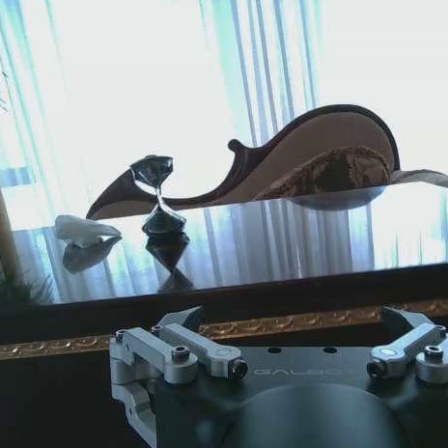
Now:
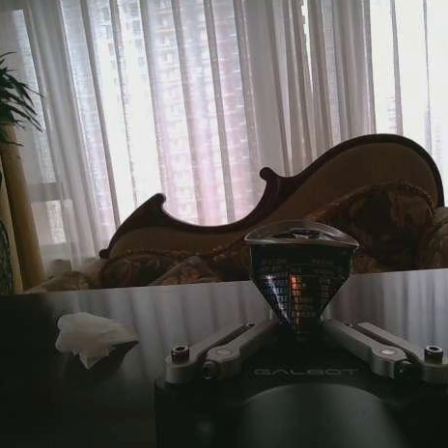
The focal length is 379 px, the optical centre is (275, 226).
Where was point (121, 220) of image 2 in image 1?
[94, 198]
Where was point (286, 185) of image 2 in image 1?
[253, 156]
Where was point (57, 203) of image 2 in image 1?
[28, 187]
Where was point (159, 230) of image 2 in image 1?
[133, 203]
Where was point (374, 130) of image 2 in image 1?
[333, 102]
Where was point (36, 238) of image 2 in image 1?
[8, 223]
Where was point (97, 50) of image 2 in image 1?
[60, 31]
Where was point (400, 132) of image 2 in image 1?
[357, 103]
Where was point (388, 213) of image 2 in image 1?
[347, 175]
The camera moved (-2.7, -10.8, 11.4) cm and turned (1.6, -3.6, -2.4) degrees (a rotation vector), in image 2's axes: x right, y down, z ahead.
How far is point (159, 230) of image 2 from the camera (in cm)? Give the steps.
In image 1: (133, 203)
Lens distortion: small
Corrected for the turn = (133, 203) rotated by (-1.6, 3.6, 2.4) degrees = (161, 209)
Shift in y = 209 − 230 = -21 px
Pixels from centre = 209 − 226 = -17 px
Depth = (focal length × move down − pixels from centre × move ahead) / shift = (379 × (-10.8) − (-17) × 11.4) / (-21) = (-4093.2 − (-193.8)) / (-21) = -3899.4 / (-21) = 185.7 cm
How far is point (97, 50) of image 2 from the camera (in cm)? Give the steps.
In image 1: (60, 31)
Lens distortion: small
Corrected for the turn = (60, 31) rotated by (-1.6, 3.6, 2.4) degrees = (101, 42)
Shift in y = 42 − 50 = -8 px, too small to triangulate
Estimated depth ≈ 236.6 cm
